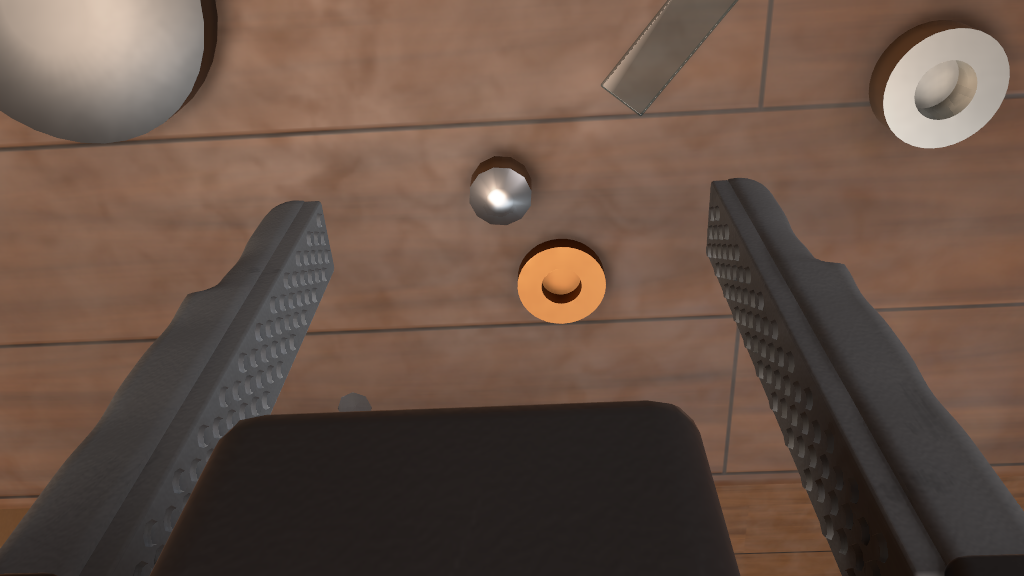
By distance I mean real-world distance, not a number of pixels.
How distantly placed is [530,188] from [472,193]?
0.096 ft

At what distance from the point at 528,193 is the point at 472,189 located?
0.028 meters

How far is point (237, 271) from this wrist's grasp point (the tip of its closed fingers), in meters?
0.058

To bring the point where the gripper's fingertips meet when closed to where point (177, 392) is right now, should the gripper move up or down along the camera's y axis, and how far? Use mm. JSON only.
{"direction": "down", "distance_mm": 28}

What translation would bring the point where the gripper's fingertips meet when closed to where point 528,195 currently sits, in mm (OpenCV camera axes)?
(7, -33, 227)

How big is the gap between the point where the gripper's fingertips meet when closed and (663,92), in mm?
243

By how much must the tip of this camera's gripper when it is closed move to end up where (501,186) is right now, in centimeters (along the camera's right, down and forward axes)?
(-0.6, -3.7, 22.1)

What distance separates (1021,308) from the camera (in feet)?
1.452

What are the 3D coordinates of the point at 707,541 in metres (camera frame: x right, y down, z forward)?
(0.010, 0.013, 0.040)

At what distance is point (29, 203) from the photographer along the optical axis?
0.420 meters

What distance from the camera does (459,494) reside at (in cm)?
4.4

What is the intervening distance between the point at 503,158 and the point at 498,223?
33 millimetres

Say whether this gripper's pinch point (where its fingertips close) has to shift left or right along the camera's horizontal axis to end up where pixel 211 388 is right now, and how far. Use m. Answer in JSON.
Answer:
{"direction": "left", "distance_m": 0.043}

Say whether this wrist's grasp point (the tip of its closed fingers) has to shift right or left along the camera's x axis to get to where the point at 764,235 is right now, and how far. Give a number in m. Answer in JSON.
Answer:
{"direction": "right", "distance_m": 0.043}

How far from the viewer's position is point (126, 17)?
0.344 meters

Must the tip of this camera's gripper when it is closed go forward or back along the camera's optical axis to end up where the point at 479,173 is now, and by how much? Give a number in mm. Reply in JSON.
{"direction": "forward", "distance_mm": 223}

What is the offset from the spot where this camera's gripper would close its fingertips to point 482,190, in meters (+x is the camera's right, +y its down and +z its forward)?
(-0.016, -0.035, 0.224)

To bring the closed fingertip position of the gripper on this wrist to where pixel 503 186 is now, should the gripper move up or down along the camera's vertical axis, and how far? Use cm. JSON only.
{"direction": "up", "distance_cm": 3.7}

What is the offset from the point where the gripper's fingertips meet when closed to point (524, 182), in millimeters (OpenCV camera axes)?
(5, -39, 224)

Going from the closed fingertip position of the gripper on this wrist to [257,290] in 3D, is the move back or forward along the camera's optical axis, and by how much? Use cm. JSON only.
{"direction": "back", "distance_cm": 3.5}
